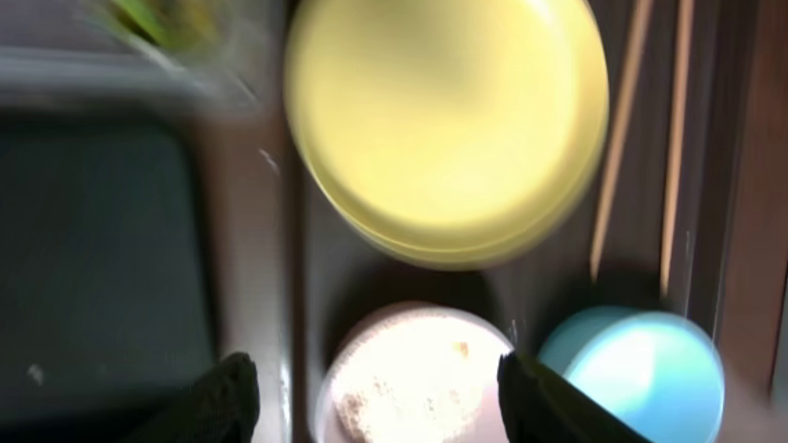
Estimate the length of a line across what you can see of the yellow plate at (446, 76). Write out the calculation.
Real span ~ 18.4 cm
Edge pixels: (288, 115), (605, 115)
Span in the image = 605 - 288 = 317 px
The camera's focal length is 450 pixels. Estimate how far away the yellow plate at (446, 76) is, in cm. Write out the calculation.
Depth = focal length * real span / span in the image = 450 * 18.4 / 317 = 26.1 cm
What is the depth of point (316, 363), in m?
0.276
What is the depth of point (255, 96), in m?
0.246
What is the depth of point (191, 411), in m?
0.066
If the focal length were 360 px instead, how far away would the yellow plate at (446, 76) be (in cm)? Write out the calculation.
Depth = focal length * real span / span in the image = 360 * 18.4 / 317 = 20.9 cm
